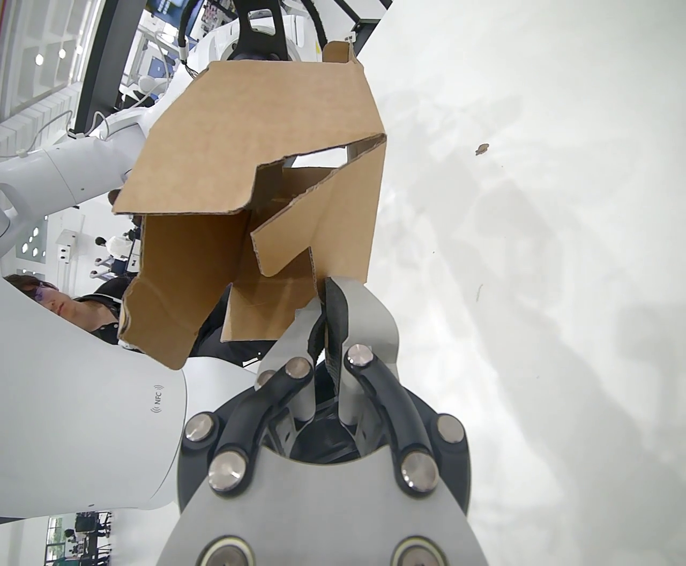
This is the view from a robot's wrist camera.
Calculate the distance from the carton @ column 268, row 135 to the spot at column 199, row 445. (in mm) 108
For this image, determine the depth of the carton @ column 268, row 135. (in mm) 103
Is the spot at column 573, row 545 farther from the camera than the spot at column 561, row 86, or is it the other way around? spot at column 561, row 86
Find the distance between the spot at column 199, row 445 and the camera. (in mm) 65
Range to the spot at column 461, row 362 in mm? 237
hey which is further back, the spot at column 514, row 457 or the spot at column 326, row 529 spot at column 514, row 457
